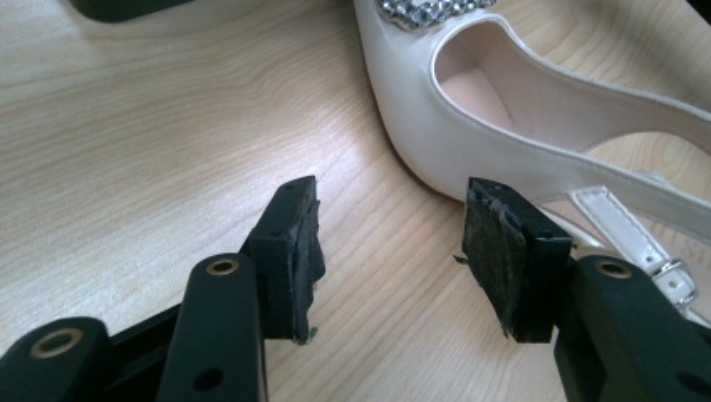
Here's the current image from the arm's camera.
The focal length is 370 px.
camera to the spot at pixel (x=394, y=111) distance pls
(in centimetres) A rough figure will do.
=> approximately 16 cm
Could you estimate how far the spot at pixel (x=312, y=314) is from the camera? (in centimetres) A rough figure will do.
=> approximately 13 cm
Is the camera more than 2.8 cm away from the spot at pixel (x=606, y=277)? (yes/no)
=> yes
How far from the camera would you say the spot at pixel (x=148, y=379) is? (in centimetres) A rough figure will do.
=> approximately 6 cm
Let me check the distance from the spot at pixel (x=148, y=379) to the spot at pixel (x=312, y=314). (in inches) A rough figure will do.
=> approximately 3 in
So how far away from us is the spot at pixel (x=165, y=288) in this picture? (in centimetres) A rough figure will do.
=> approximately 12 cm
